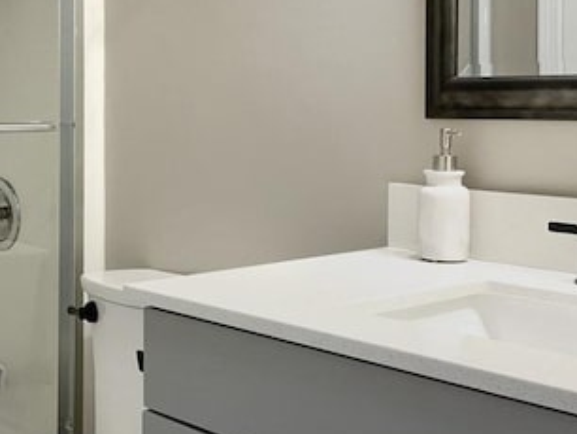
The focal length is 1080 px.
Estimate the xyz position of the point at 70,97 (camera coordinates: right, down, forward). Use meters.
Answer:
(-0.48, -0.26, 2.33)

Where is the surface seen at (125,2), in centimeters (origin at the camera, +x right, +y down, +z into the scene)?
(-35, -46, 231)

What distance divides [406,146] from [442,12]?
0.22 metres

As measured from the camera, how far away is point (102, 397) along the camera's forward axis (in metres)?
2.07

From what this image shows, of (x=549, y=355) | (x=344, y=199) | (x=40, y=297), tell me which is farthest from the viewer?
(x=40, y=297)

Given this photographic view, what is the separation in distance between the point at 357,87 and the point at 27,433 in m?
1.10

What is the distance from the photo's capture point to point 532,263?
158cm

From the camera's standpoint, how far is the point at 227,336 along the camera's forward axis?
124 centimetres

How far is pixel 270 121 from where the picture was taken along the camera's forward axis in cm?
199

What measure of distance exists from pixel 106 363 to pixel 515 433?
122cm

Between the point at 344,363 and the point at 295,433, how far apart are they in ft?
0.36

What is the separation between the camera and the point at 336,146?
6.18 ft

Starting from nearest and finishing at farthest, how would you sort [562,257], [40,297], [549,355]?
[549,355]
[562,257]
[40,297]

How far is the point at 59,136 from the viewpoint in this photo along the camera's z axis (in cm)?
234

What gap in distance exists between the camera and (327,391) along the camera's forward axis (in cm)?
113

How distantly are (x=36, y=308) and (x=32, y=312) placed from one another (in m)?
0.01

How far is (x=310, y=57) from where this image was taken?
6.26ft

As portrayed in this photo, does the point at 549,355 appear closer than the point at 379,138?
Yes

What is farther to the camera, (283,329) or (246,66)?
(246,66)

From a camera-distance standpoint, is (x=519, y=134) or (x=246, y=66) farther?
(x=246, y=66)

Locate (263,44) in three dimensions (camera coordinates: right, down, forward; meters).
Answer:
(-0.05, -0.32, 1.99)

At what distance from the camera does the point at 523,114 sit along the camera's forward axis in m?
1.61

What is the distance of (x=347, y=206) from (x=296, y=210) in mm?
121
